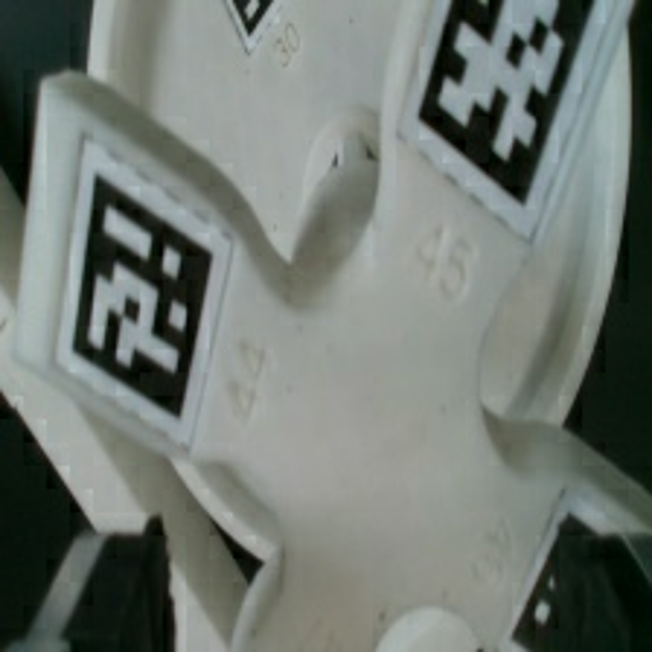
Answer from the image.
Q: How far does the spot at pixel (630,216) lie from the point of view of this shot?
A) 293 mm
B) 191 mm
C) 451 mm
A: B
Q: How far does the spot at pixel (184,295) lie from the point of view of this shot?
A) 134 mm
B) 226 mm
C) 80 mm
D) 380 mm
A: C
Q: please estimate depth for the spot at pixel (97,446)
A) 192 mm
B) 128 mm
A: A
